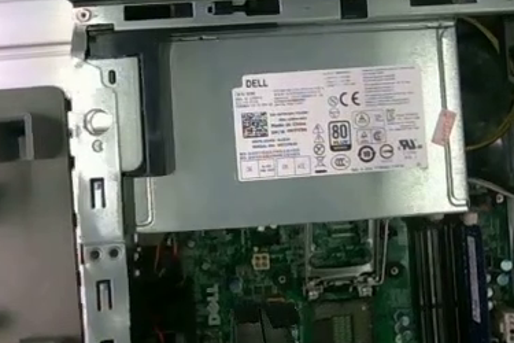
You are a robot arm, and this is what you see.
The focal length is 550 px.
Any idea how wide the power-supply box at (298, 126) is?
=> 7.9 cm
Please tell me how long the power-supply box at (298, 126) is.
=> 11.7 cm
